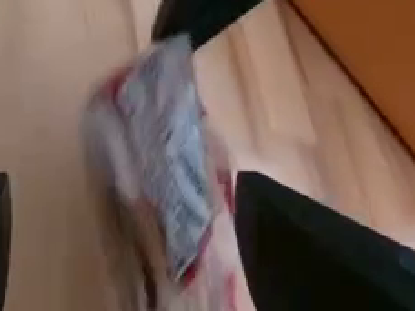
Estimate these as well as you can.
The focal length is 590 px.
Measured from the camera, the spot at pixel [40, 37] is 25.7cm away.
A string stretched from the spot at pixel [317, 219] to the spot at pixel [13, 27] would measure 19.7cm.
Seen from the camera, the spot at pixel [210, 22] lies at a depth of 18.3cm.
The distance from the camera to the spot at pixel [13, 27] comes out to 24.7cm.
